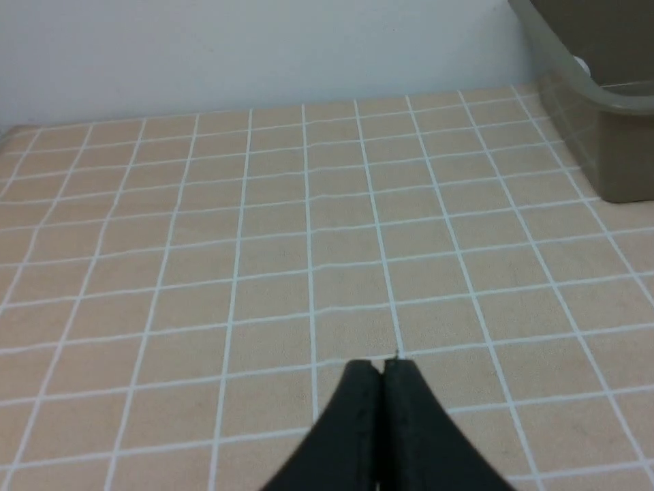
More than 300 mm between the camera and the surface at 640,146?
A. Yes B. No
A
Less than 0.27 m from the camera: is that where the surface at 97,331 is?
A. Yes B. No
B
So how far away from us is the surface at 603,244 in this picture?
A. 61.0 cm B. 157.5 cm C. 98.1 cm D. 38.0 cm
D
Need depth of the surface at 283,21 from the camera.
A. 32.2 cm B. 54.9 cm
B
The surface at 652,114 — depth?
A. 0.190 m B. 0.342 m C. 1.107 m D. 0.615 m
B
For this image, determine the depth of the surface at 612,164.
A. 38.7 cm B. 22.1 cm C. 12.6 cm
A
